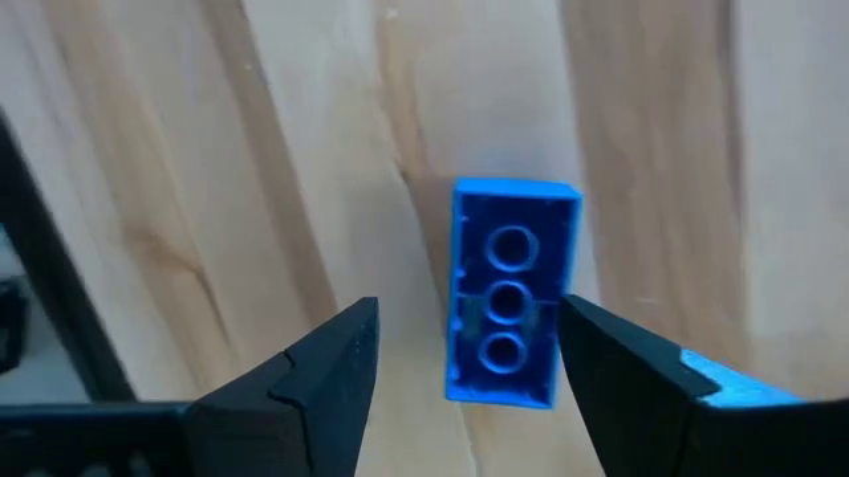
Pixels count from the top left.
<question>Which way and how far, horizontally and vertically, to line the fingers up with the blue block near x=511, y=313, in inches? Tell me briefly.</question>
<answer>0.5 in to the right and 0.3 in down, then it's aligned.</answer>
